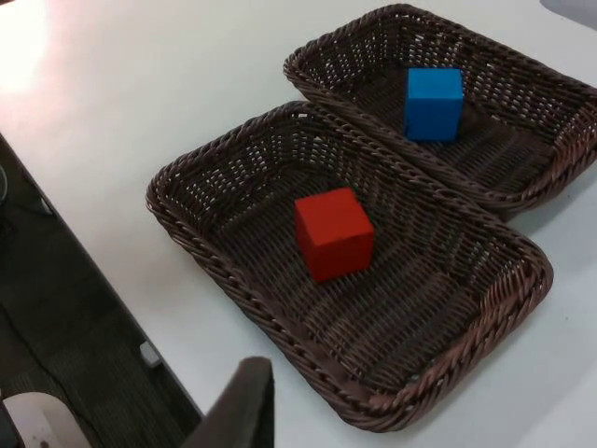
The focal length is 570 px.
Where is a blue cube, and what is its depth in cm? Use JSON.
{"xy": [434, 104], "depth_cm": 53.0}
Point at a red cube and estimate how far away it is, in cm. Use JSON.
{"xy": [334, 233], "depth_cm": 42.9}
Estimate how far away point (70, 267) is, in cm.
141.2
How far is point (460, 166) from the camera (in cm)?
54.3
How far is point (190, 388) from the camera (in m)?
0.418
